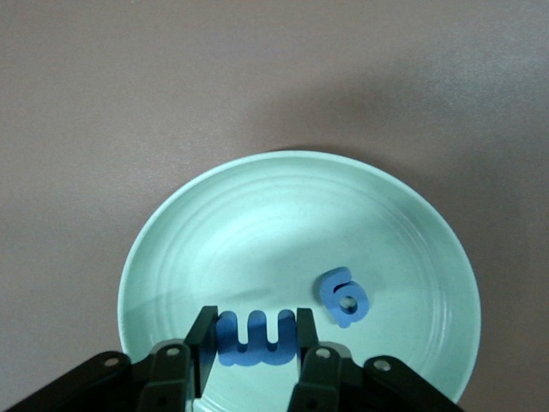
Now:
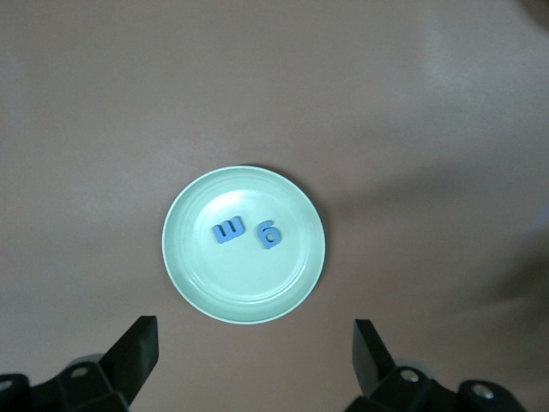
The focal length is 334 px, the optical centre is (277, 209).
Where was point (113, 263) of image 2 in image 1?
[37, 349]
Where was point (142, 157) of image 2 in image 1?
[75, 140]
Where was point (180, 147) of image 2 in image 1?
[152, 115]
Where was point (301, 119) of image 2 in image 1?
[419, 42]
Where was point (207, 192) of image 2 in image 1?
[211, 211]
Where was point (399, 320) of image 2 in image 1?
out of view
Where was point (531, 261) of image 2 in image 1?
out of view
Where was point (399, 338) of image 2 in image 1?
out of view
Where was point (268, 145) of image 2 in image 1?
[342, 104]
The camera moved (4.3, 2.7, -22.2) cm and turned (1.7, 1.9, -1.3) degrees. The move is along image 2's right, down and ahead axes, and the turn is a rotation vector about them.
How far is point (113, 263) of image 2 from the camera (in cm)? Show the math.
Same point in image 1: (37, 349)
Lens distortion: small
Without the rotation = (37, 349) rotated by (-1.7, -1.9, 1.3) degrees = (13, 359)
Shift in x = 13 - 113 = -100 px
Pixels from centre = 13 - 277 = -264 px
Depth = (focal length * move right - pixels from centre * move ahead) / shift = (334 * 4.3 - (-264) * (-22.2)) / (-100) = (1436.2 - 5860.8) / (-100) = -4424.6 / (-100) = 44.2 cm
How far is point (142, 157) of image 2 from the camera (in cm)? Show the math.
Same point in image 1: (75, 140)
Lens distortion: small
Without the rotation = (75, 140) rotated by (-1.7, -1.9, 1.3) degrees = (62, 144)
Shift in x = 62 - 142 = -80 px
Pixels from centre = 62 - 277 = -215 px
Depth = (focal length * move right - pixels from centre * move ahead) / shift = (334 * 4.3 - (-215) * (-22.2)) / (-80) = (1436.2 - 4773) / (-80) = -3336.8 / (-80) = 41.7 cm
